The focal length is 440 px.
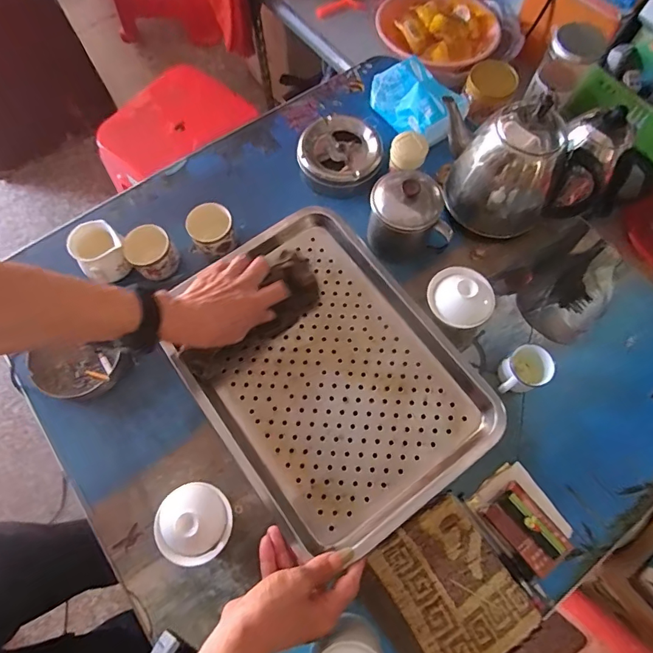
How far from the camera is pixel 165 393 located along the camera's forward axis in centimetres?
56.1

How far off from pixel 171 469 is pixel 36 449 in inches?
37.28

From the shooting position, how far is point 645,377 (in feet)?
1.836

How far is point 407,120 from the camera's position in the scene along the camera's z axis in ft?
2.218

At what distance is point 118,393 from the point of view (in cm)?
55.9

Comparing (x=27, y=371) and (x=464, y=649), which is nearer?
(x=464, y=649)

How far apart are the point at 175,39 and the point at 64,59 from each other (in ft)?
1.783

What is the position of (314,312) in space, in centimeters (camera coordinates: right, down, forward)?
(-1.5, -1.9, 57.2)

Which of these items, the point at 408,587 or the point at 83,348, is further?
the point at 83,348

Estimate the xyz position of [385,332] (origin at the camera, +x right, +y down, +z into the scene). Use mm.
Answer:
(76, 8, 561)

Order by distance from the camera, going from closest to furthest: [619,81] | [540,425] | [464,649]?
[464,649]
[540,425]
[619,81]

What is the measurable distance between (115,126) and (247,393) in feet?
2.751

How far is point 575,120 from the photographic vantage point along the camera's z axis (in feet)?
2.246

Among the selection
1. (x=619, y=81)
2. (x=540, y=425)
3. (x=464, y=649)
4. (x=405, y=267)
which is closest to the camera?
(x=464, y=649)

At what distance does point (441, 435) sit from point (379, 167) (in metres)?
0.384

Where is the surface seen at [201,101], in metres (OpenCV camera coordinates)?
(-0.267, -0.482, 0.940)

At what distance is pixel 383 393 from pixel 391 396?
0.010 metres

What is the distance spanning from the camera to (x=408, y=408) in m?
0.529

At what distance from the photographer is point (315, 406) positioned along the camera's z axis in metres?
0.531

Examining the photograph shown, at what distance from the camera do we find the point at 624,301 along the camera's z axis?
60.0 centimetres

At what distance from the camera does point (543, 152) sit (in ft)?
1.728

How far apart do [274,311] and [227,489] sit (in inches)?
8.78

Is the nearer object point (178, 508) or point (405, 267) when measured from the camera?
point (178, 508)
